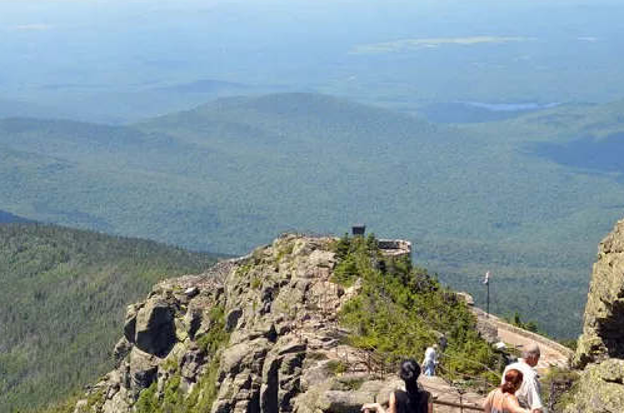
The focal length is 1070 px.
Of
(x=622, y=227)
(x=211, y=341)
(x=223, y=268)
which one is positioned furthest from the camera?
(x=223, y=268)

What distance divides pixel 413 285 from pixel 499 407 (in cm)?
3050

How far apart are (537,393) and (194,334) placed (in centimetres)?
3981

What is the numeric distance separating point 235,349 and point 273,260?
12.7m

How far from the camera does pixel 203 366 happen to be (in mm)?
48627

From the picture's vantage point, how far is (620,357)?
58.5 ft

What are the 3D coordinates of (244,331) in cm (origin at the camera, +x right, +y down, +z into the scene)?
(-267, 492, 4234)

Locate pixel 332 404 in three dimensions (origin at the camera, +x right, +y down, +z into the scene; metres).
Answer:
(0.49, 4.81, 25.94)

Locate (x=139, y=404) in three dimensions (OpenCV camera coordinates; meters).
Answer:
(-8.75, 10.05, 54.21)

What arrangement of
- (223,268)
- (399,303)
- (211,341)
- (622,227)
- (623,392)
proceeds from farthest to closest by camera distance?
(223,268)
(211,341)
(399,303)
(622,227)
(623,392)

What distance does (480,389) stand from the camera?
27.6 metres

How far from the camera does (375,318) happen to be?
35.9 m

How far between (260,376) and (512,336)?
16136mm

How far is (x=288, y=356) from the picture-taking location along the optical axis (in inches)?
1313

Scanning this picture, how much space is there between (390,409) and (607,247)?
6.13 metres

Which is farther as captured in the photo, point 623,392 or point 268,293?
point 268,293

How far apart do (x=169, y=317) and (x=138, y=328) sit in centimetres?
196

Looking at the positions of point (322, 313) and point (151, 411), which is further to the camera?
point (151, 411)

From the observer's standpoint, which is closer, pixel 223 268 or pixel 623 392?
pixel 623 392

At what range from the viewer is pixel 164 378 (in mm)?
53902

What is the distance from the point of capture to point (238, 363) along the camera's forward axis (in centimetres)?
3792

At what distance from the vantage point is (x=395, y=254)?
53.0 meters

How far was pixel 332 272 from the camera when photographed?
1749 inches
